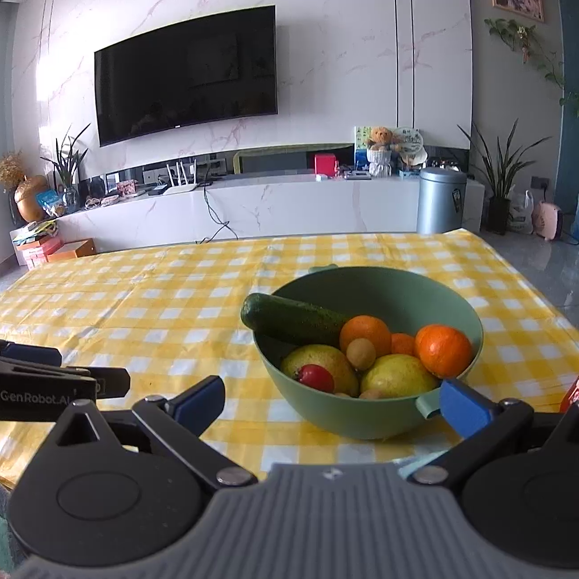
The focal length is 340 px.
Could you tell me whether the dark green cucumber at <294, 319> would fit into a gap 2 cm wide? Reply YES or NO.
NO
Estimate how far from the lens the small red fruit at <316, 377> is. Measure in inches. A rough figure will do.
around 9 in
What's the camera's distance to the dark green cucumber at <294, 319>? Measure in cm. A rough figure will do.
around 27 cm
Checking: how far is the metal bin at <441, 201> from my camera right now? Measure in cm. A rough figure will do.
around 155 cm
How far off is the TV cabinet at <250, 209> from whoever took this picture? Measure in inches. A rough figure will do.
around 70 in
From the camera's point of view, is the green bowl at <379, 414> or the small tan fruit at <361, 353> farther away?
the small tan fruit
